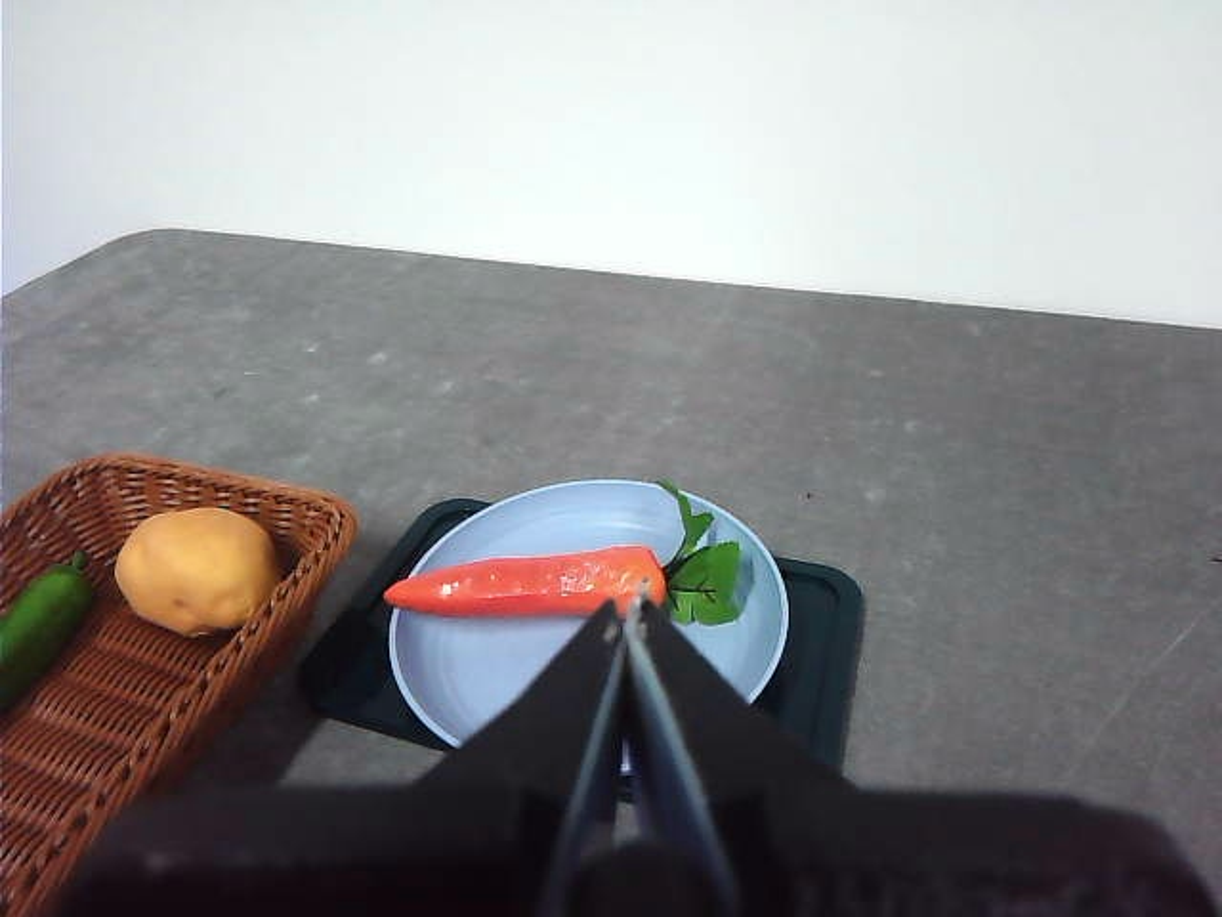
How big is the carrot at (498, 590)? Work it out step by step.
Real size ~ 13.7 cm
Edges: (387, 601), (662, 574)
Apparent size = sqrt((662 - 387)**2 + (601 - 574)**2) = 276 px
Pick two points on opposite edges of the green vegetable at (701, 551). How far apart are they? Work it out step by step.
Real size ~ 3.3 cm
Edges: (677, 553), (740, 549)
Apparent size = sqrt((740 - 677)**2 + (553 - 549)**2) = 63 px
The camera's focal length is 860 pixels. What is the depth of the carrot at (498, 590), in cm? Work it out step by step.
Depth = focal length * real size / apparent size = 860 * 13.7 / 276 = 42.7 cm
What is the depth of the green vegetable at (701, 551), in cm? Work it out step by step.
Depth = focal length * real size / apparent size = 860 * 3.3 / 63 = 45.0 cm
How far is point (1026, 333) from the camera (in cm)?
69.6
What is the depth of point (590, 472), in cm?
57.4
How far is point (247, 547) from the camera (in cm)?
43.1
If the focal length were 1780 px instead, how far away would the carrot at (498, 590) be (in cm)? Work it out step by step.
Depth = focal length * real size / apparent size = 1780 * 13.7 / 276 = 88.4 cm
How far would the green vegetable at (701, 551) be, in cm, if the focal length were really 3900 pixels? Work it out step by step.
Depth = focal length * real size / apparent size = 3900 * 3.3 / 63 = 204.3 cm
